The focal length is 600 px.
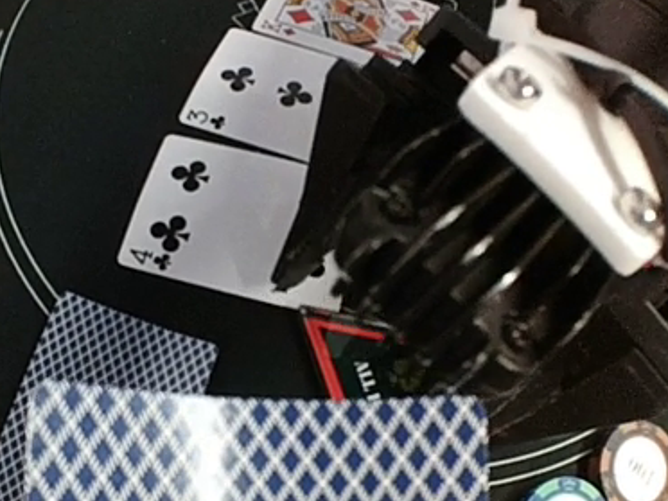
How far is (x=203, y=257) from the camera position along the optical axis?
221mm

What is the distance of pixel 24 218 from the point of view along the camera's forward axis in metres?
0.22

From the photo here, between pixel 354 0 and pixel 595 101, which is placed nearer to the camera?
pixel 595 101

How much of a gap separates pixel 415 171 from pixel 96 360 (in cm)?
15.5

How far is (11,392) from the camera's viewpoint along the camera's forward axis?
0.619ft

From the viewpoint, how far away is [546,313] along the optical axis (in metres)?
0.08

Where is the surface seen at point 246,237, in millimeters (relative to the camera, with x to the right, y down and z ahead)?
(-33, -5, 228)

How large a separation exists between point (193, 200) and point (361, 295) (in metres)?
0.16

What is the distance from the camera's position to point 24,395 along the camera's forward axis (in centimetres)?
18.4

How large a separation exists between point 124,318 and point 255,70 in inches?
4.97

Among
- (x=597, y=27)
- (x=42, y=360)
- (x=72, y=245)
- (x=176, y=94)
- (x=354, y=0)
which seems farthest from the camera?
(x=354, y=0)

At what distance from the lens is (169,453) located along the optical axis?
65 mm

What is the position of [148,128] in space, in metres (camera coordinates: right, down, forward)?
(-0.077, -0.052, 0.243)

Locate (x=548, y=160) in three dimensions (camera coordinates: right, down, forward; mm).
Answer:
(30, -13, 81)

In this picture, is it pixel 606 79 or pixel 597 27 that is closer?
pixel 606 79

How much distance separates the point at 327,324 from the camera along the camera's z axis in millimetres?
217

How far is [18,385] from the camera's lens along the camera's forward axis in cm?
19.0

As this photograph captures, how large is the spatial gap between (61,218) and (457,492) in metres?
0.20

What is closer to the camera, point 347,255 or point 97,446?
point 97,446

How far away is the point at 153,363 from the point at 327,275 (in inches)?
2.82

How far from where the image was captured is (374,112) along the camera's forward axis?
0.496ft

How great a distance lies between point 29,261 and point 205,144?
0.280 feet

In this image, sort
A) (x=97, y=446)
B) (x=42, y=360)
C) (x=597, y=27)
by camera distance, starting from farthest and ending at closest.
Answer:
1. (x=42, y=360)
2. (x=597, y=27)
3. (x=97, y=446)
